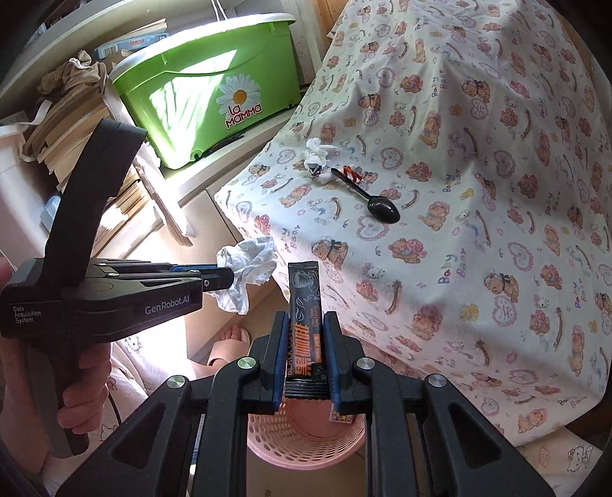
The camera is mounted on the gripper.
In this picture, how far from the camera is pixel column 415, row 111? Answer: 24.4 cm.
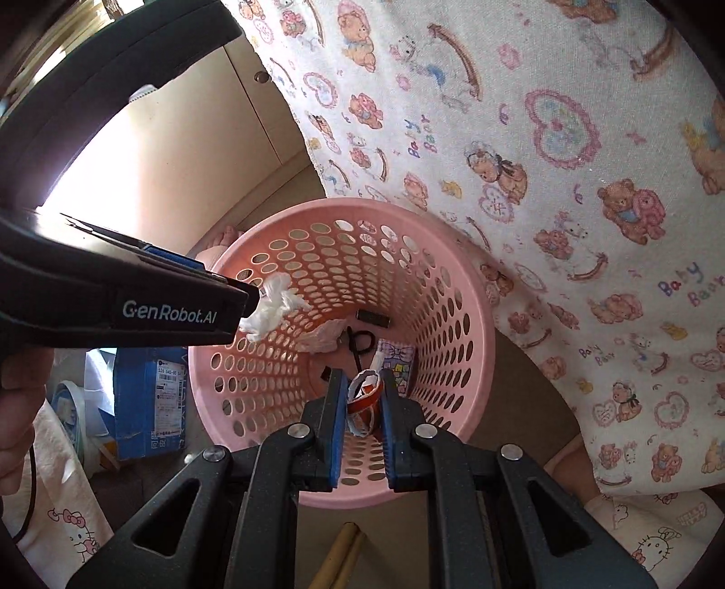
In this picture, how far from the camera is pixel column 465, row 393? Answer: 19.1 cm.
